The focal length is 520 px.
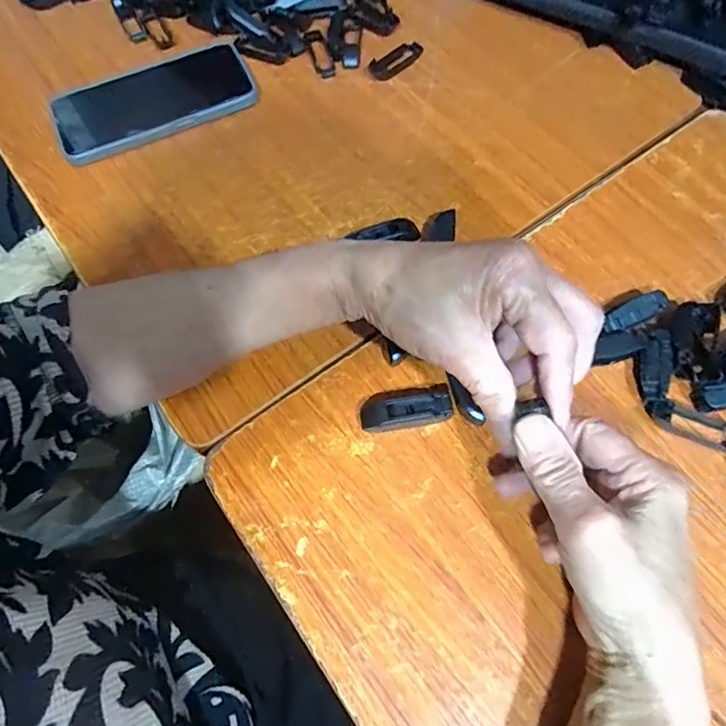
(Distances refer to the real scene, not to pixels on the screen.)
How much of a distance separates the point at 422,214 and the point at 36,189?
30.6 cm

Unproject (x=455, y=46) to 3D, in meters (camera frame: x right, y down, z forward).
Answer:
(0.086, -0.294, 0.484)

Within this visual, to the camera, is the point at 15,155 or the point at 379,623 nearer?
the point at 379,623

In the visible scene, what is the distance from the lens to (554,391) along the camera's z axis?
0.26 m

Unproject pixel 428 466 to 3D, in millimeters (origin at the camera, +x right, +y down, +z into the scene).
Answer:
(40, 64, 319)

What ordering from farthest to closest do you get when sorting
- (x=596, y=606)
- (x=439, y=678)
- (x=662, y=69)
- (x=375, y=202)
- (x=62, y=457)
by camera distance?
(x=662, y=69) > (x=375, y=202) > (x=62, y=457) > (x=439, y=678) > (x=596, y=606)

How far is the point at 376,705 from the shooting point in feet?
0.89

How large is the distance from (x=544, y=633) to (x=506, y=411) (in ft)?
0.41

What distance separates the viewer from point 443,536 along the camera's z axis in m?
0.30

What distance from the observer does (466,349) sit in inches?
10.30

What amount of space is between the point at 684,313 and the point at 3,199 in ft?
2.47

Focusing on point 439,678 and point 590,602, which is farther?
point 439,678

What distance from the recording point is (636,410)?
1.103 feet

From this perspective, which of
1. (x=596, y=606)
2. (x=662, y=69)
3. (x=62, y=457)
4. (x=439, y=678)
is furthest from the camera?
(x=662, y=69)

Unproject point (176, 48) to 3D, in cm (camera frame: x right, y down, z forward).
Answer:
(-16.8, -28.4, 47.1)

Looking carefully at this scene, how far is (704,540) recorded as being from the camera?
302mm

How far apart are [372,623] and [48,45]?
1.793ft

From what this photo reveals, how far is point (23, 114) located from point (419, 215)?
0.34 meters

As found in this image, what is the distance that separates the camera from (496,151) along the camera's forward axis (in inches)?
17.27

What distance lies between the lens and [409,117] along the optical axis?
44.0 centimetres

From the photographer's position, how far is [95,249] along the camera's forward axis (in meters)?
0.39

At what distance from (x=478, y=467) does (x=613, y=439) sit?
83 millimetres

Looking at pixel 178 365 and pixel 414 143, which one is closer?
pixel 178 365
